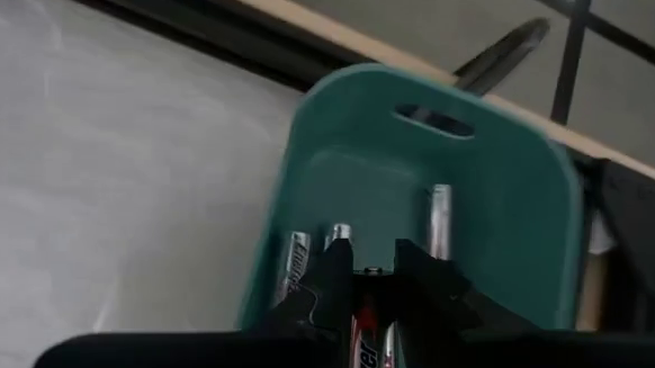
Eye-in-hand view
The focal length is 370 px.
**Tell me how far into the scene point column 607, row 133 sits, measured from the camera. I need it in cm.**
125.0 cm

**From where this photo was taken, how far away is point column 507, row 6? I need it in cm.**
119.6 cm

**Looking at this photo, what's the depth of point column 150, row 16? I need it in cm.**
15.4 cm

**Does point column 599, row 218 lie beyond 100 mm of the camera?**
yes

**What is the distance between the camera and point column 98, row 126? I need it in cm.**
15.1 cm

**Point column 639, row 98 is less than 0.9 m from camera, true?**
no

